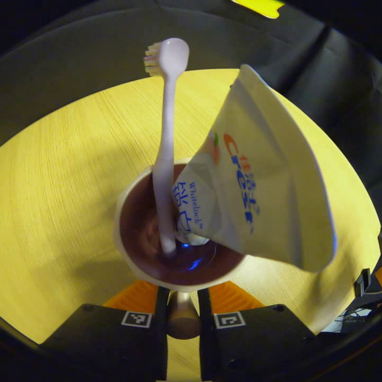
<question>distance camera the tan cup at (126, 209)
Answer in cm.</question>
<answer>~9.5 centimetres</answer>
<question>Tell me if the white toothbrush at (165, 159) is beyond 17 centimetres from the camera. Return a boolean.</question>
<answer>false</answer>
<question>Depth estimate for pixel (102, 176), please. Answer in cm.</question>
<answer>~21.0 centimetres</answer>
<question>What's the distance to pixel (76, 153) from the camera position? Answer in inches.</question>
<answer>~8.6 inches</answer>
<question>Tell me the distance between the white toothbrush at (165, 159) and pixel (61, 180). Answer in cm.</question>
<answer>~20.3 centimetres</answer>
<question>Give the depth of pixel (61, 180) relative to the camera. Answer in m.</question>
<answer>~0.197 metres</answer>
